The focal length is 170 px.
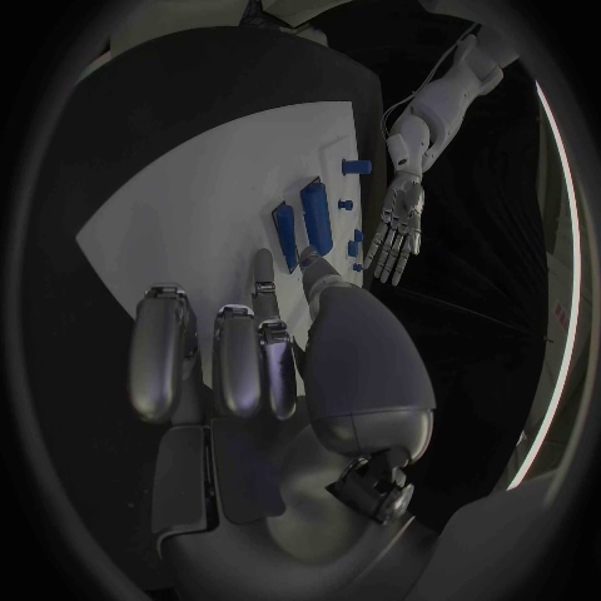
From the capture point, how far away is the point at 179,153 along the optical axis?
0.075m

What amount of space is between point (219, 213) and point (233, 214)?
0.012 metres

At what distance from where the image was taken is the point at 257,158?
0.121 metres

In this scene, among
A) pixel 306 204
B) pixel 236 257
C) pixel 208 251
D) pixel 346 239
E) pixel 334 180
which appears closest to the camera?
pixel 208 251

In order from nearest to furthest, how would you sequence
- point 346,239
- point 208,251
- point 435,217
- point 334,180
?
point 208,251 < point 334,180 < point 346,239 < point 435,217

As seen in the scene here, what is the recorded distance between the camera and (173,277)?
9.2 cm

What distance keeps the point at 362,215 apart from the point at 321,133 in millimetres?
224

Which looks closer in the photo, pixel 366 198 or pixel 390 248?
pixel 390 248

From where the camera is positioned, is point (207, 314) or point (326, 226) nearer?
point (207, 314)

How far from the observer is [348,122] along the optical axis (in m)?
0.227

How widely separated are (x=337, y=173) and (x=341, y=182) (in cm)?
1.6

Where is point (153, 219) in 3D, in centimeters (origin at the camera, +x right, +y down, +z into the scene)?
(-8.5, -3.8, 7.4)

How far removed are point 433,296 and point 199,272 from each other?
3.361 feet

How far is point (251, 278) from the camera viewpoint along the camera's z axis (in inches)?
5.79

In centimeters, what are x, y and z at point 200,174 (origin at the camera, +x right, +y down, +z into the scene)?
(-6.4, -6.8, 9.1)

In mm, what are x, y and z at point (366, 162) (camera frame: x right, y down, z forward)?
(101, -160, 201)

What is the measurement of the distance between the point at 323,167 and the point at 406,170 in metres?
0.250

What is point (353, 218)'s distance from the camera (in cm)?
30.4

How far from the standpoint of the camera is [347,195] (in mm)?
260

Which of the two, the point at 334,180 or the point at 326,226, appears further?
the point at 334,180

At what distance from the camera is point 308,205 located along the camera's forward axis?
15.2 centimetres

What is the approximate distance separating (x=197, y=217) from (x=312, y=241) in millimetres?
115

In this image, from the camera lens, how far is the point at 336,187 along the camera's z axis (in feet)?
0.727
